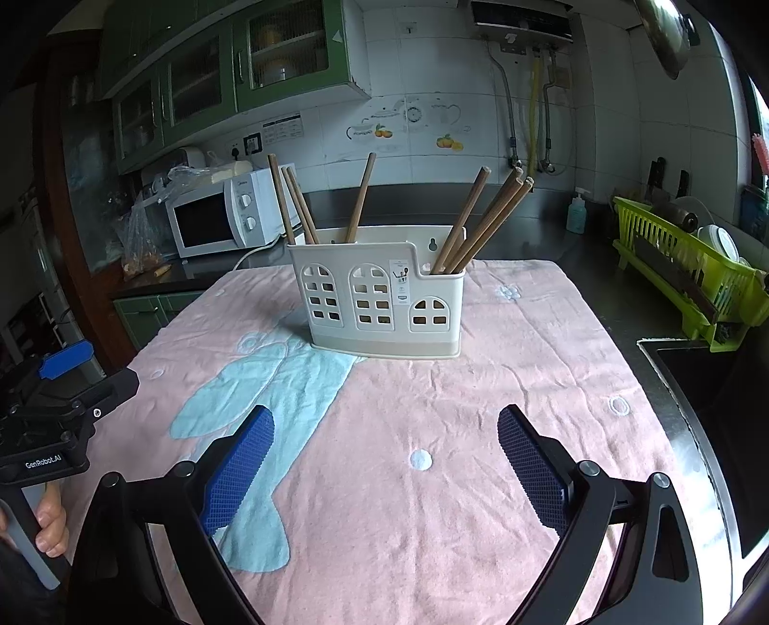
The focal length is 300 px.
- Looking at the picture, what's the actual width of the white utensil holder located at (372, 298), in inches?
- It's about 7.3 inches across.
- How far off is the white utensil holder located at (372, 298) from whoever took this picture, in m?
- It's 0.318 meters away.
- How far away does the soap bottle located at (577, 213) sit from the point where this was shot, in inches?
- Its depth is about 31.1 inches.
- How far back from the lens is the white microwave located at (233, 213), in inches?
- Depth: 30.8 inches.
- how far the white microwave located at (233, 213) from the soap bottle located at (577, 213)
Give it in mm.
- I get 1119 millimeters.
